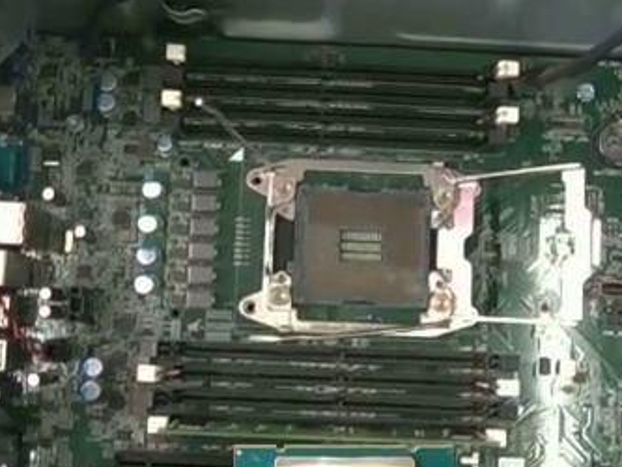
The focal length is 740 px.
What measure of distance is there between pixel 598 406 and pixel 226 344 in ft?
0.54

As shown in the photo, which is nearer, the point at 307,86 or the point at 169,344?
the point at 169,344

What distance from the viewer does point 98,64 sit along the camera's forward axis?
334 millimetres

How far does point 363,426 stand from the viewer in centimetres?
31.2

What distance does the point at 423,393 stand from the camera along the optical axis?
0.31 metres

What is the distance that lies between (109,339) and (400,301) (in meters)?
0.13

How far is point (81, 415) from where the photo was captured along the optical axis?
12.46 inches

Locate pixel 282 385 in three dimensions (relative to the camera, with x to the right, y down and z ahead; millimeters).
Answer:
(-12, 65, 316)

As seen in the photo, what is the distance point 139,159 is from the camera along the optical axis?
0.33 metres

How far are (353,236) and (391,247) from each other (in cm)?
1.7

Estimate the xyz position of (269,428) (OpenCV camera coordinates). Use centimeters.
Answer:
(-1.7, 8.3, 31.2)

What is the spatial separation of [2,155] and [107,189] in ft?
0.15

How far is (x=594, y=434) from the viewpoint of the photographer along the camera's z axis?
316mm

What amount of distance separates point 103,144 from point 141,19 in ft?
0.19

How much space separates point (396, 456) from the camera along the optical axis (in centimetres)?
15.3

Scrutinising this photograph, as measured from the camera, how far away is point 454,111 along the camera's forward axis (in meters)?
0.33

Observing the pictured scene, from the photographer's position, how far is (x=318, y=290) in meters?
0.32

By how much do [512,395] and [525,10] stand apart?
0.510ft

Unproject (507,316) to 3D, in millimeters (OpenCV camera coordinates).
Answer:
(86, 36, 322)
